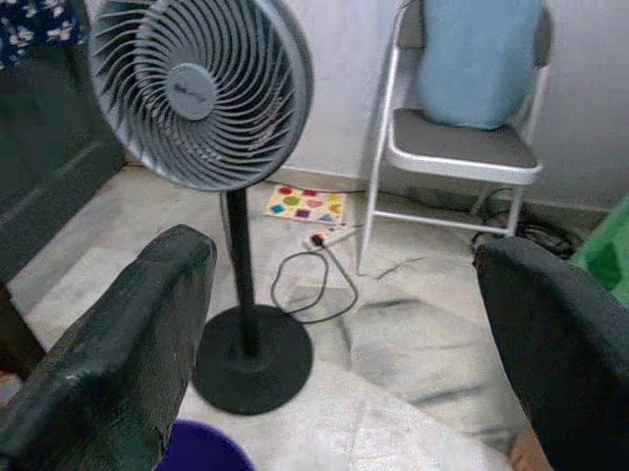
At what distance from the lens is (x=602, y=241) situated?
817mm

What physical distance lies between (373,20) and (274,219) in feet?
2.158

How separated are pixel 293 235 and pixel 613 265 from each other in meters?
0.810

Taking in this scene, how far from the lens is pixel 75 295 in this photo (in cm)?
102.1

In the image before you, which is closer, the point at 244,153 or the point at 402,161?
the point at 244,153

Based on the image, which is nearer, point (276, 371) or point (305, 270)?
point (276, 371)

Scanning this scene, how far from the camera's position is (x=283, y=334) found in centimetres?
95.4

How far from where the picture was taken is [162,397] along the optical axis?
7.1 cm

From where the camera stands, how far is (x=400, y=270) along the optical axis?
1149 mm

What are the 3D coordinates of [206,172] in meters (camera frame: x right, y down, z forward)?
(-0.136, -0.075, 0.505)

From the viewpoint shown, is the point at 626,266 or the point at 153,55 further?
the point at 626,266

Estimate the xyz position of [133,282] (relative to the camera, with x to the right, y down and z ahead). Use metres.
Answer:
(-0.031, 0.009, 0.069)

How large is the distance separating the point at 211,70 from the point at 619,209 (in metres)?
0.827

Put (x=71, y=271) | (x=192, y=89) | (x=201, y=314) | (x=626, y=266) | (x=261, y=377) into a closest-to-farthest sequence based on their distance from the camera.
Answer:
(x=201, y=314) → (x=192, y=89) → (x=626, y=266) → (x=261, y=377) → (x=71, y=271)

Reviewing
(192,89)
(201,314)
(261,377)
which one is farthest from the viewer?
(261,377)

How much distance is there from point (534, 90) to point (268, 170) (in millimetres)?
877

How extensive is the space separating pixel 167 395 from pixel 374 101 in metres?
1.256

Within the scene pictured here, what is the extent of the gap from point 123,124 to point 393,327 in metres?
0.769

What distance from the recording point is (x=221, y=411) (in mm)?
830

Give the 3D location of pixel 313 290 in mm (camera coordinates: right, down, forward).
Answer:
(-2, 161, 1075)

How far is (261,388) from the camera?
2.804 feet

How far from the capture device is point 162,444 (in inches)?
2.94

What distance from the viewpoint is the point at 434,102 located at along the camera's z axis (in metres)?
1.056
